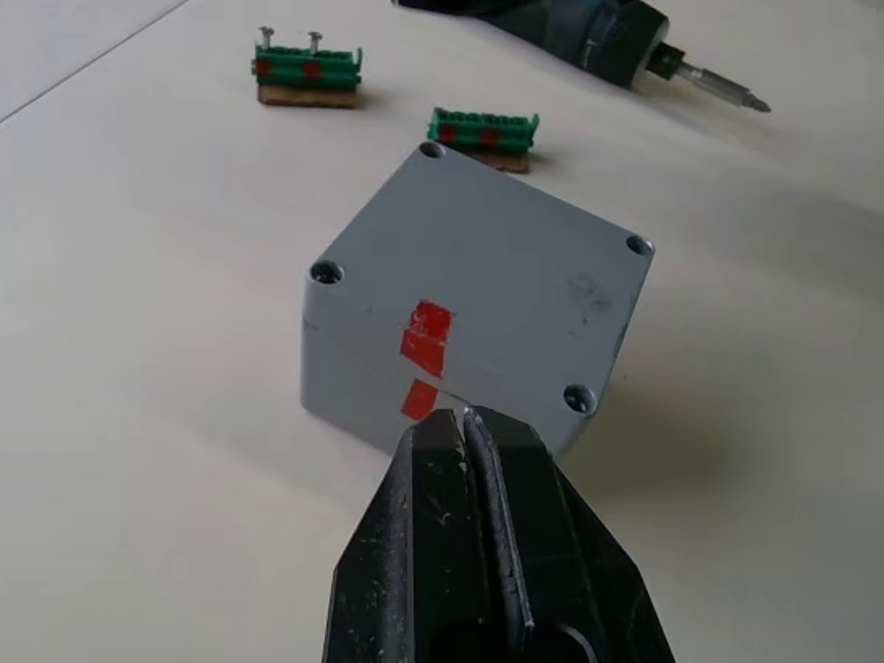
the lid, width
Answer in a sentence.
The breadth of the lid is about 7.8 centimetres.

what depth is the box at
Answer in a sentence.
The depth of the box is 16.5 centimetres.

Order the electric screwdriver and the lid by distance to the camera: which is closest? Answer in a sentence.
Of the electric screwdriver and the lid, the lower depth value goes to the lid.

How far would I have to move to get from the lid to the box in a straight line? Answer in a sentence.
Between the lid and the box, the distance is 4.0 centimetres.

